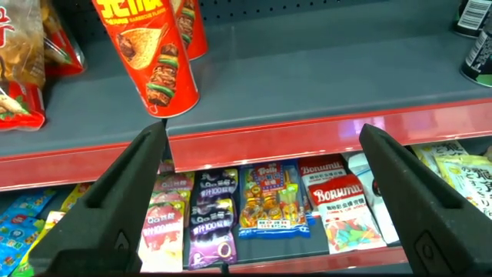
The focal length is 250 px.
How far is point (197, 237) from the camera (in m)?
0.57
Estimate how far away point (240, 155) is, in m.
0.26
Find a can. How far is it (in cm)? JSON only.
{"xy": [139, 21], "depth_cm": 20.7}
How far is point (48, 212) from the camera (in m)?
0.67
